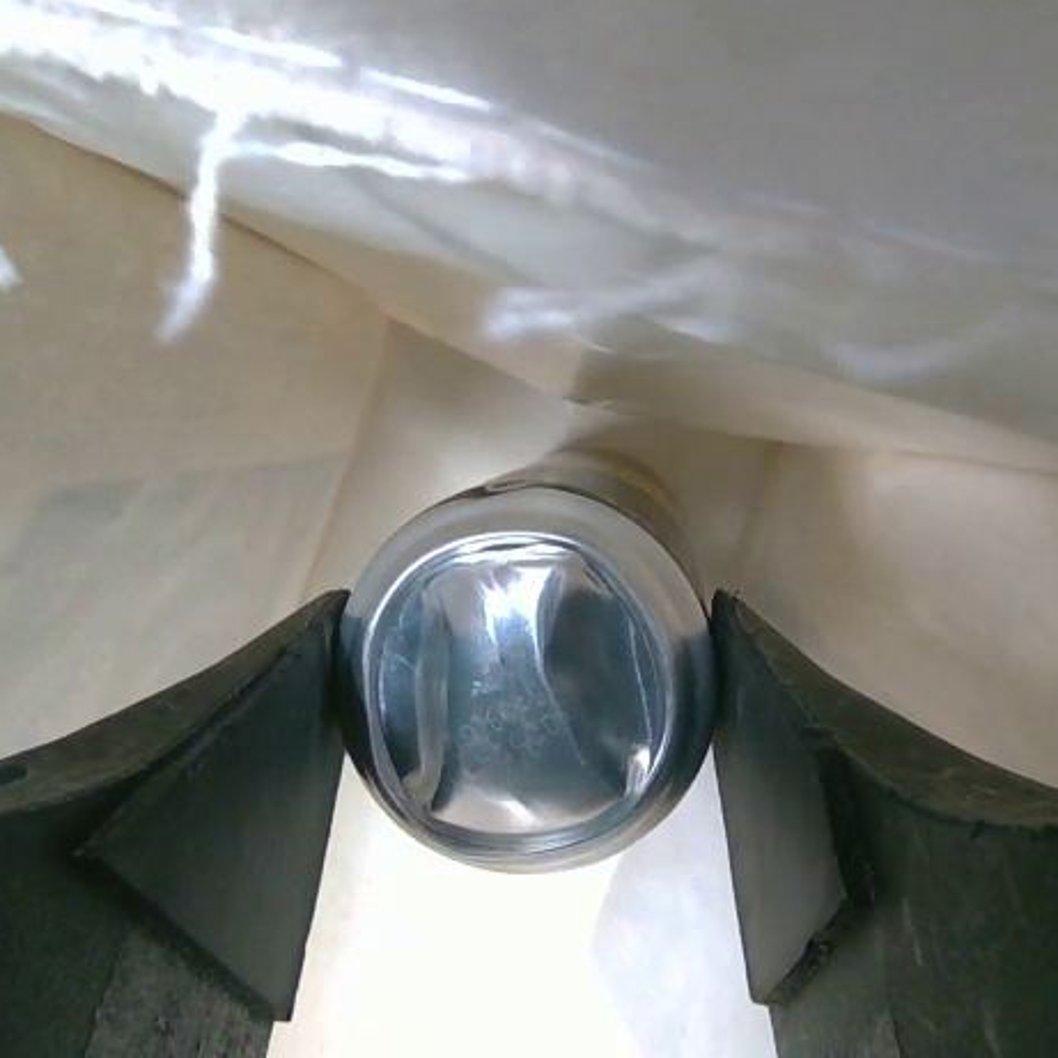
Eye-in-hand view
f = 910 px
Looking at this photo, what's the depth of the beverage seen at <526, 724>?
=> 12.2cm
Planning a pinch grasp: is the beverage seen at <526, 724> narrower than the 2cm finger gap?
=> No
